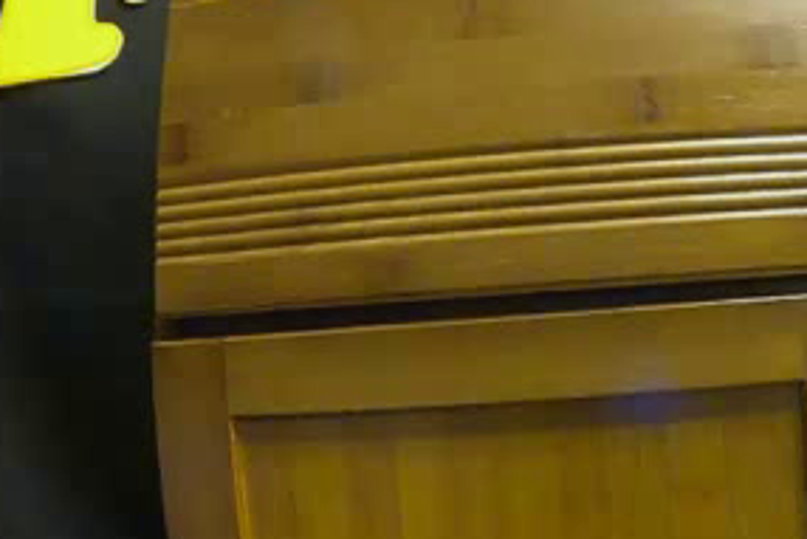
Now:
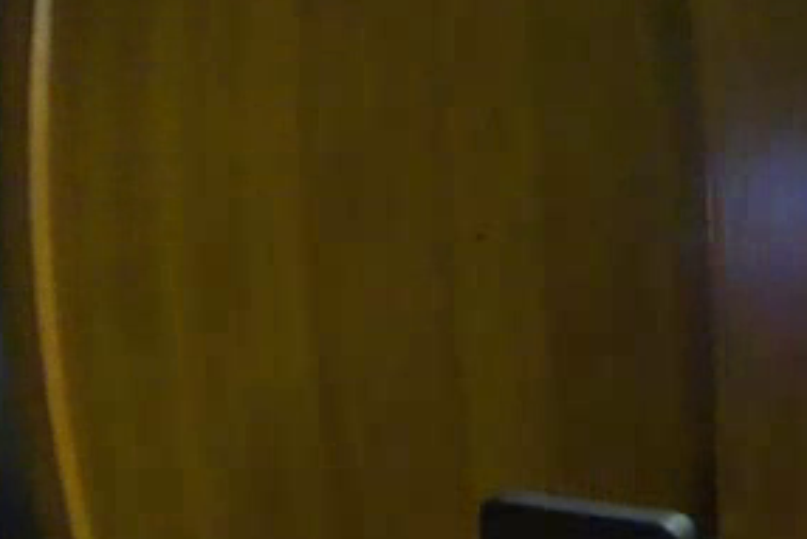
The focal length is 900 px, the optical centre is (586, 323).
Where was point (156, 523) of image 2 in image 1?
out of view
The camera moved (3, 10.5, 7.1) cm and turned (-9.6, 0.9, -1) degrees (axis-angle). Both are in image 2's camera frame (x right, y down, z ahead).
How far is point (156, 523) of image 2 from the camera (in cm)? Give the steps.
Match in image 1: out of view, so can't triangulate
Depth by eye ≈ 23.6 cm
